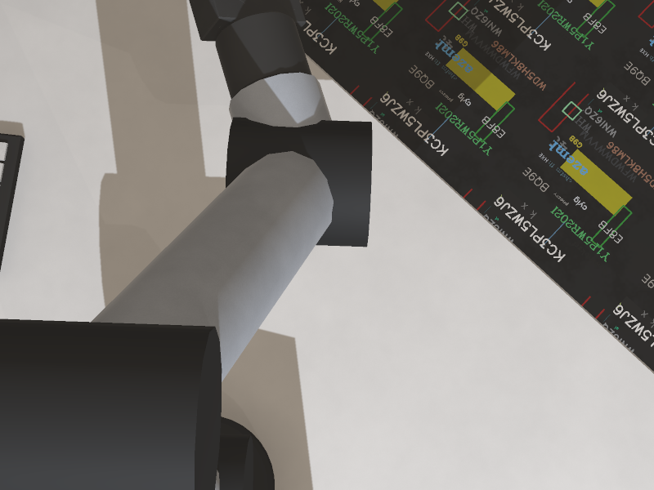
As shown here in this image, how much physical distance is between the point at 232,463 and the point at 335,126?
0.238m

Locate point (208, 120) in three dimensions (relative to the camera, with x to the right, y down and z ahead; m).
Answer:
(-0.108, -0.114, 0.862)

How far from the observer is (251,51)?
2.213 feet

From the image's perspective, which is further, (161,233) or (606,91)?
(606,91)

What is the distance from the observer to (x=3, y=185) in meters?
0.836

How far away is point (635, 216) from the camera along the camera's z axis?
165.4cm

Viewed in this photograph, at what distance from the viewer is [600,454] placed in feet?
2.644

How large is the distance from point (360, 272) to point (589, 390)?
0.732ft

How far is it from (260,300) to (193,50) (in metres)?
0.429

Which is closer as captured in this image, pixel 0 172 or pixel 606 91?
pixel 0 172

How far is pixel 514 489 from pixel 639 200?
98.6 centimetres

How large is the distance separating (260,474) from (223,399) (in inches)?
3.08

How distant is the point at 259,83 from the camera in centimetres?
66.4

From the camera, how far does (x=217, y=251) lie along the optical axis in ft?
1.658

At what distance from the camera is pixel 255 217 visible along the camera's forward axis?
0.549 m

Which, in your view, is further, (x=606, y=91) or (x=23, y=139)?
(x=606, y=91)

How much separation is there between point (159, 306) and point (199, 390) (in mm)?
77

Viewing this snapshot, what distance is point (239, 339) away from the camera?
1.597 ft

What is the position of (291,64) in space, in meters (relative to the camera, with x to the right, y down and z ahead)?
(-0.025, -0.129, 0.676)

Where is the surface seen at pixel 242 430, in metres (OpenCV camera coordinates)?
(-0.069, 0.153, 0.777)

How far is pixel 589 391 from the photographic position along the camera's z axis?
0.816 meters
